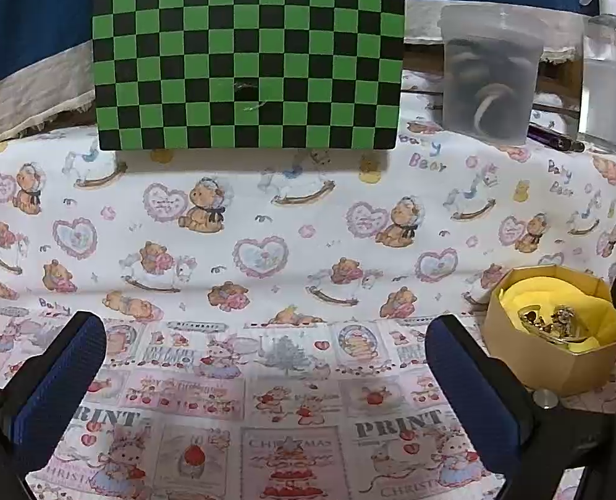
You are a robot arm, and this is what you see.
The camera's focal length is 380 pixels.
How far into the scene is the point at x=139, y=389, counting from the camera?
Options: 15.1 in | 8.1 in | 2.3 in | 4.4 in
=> 8.1 in
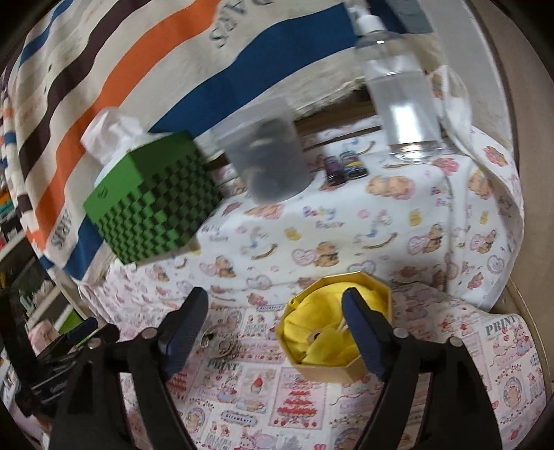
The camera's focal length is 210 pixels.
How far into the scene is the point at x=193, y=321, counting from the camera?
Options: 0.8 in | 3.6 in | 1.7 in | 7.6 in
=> 3.6 in
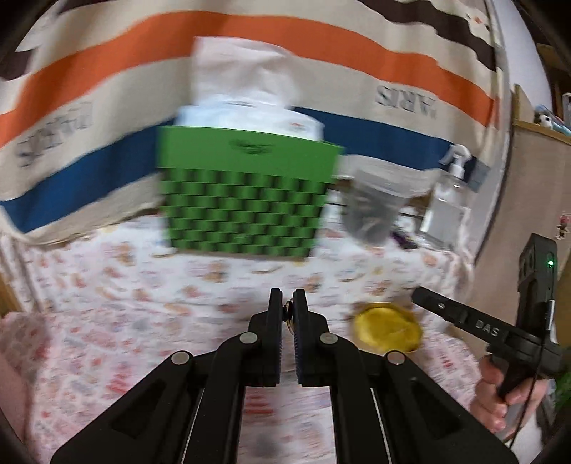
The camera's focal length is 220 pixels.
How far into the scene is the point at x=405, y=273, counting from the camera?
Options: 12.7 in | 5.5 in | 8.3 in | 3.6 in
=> 12.7 in
